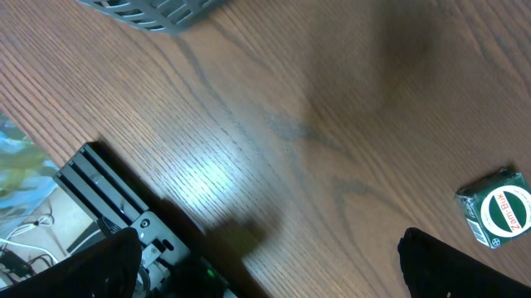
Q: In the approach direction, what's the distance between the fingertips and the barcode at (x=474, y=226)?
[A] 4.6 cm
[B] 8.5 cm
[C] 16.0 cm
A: [C]
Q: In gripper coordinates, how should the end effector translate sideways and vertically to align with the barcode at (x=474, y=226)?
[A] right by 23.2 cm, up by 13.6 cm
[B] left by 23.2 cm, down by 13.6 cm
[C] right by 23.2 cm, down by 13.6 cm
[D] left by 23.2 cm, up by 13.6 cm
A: [C]
